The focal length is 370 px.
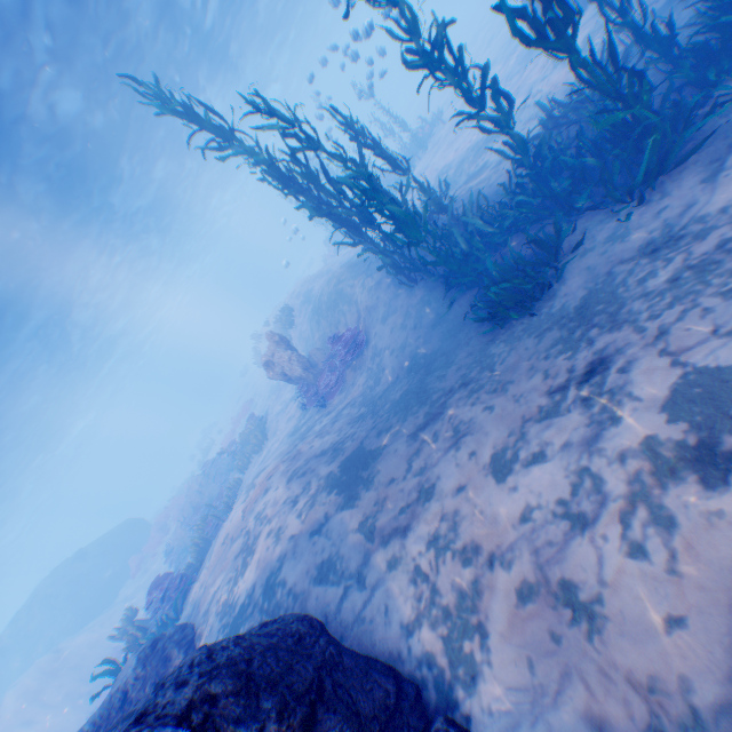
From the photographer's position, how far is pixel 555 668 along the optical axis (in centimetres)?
275

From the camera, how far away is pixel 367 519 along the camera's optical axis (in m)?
5.31

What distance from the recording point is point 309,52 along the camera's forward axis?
135 ft

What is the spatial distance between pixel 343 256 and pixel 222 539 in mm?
16210

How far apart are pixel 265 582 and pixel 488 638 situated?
416 centimetres

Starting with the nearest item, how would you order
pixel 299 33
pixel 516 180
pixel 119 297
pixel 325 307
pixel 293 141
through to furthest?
pixel 516 180
pixel 325 307
pixel 119 297
pixel 299 33
pixel 293 141

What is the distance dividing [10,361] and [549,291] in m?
25.8

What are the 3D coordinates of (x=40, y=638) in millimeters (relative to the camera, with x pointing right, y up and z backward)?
(-23102, -19366, -25984)

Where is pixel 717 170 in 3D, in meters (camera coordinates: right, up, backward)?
(4.67, 2.59, -4.86)

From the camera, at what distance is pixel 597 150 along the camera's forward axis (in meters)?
6.56

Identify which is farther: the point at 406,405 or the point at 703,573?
the point at 406,405

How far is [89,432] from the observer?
50.0 m

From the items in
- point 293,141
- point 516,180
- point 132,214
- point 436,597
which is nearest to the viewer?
point 436,597

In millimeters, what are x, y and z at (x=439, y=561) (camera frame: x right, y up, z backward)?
(824, -2177, -4086)

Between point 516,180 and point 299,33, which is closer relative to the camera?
point 516,180

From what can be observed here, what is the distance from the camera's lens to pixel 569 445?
142 inches

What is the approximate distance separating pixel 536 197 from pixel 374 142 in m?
4.13

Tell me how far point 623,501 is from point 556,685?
56.9 inches

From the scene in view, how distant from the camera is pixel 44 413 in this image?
94.6 ft

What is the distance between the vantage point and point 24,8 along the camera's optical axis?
9.67 metres

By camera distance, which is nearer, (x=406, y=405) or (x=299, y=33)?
(x=406, y=405)

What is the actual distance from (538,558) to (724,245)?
12.7ft

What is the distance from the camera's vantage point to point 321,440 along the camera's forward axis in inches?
357
